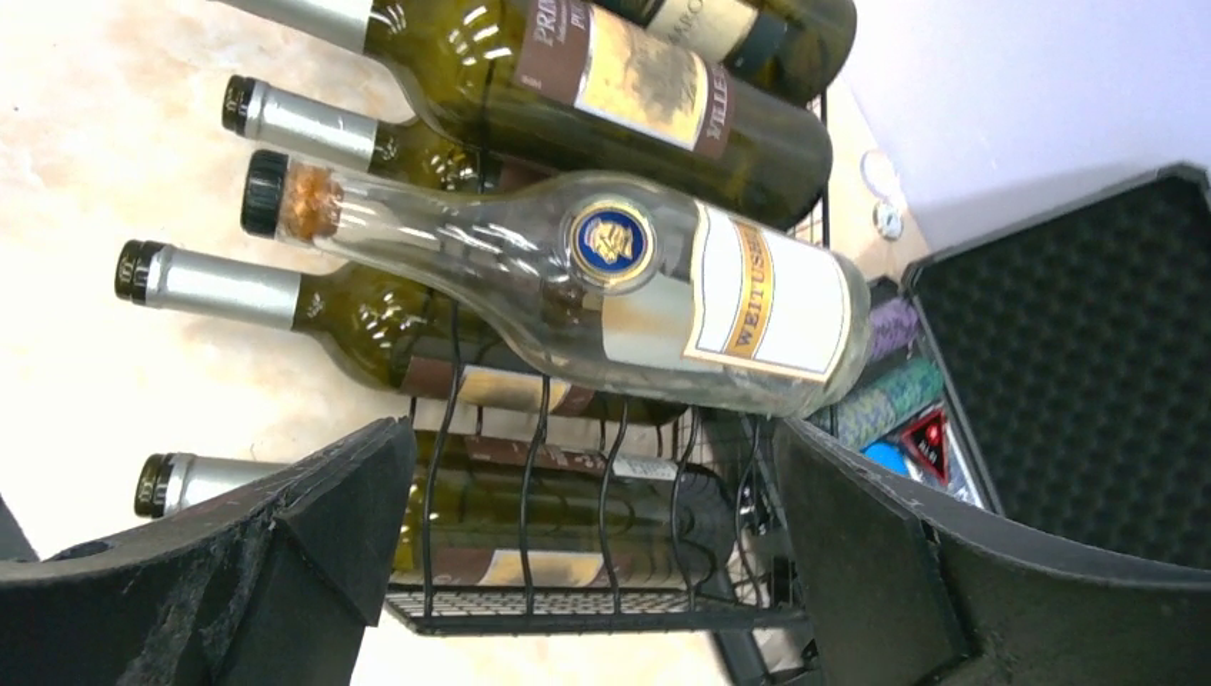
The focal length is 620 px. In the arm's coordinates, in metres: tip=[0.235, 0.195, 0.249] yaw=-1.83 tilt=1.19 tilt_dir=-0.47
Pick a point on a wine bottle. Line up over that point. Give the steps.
Wine bottle: pixel (657, 300)
Spot straight below the gripper: (397, 480)
Offset right in the picture ≈ 0.050 m
Offset up in the picture ≈ 0.057 m
Picture right, in the arm's axes = (cos(yaw), sin(yaw)) = (cos(-1.83), sin(-1.83)) = (-0.256, -0.967)
Picture up, in the arm's axes = (-sin(yaw), cos(yaw)) = (0.967, -0.256)
Move = offset right * picture right + offset up * picture up = 0.050 * (-0.256, -0.967) + 0.057 * (0.967, -0.256) = (0.042, -0.063) m
Target = tip + move = (0.235, 0.195) + (0.042, -0.063) = (0.277, 0.132) m
Length of the move = sqrt(0.042^2 + (-0.063)^2) = 0.076 m
Lined up already (within 0.02 m)? 0.076 >= 0.02, so no
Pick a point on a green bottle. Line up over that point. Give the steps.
Green bottle: pixel (536, 77)
Spot straight below the gripper: (397, 480)
Offset right in the picture ≈ 0.004 m
Offset up in the picture ≈ 0.144 m
Picture right, in the arm's axes = (cos(yaw), sin(yaw)) = (cos(-1.83), sin(-1.83)) = (-0.256, -0.967)
Picture up, in the arm's axes = (-sin(yaw), cos(yaw)) = (0.967, -0.256)
Move = offset right * picture right + offset up * picture up = 0.004 * (-0.256, -0.967) + 0.144 * (0.967, -0.256) = (0.138, -0.041) m
Target = tip + move = (0.235, 0.195) + (0.138, -0.041) = (0.373, 0.154) m
Length of the move = sqrt(0.138^2 + (-0.041)^2) = 0.144 m
Lined up already (within 0.02 m)? 0.144 >= 0.02, so no
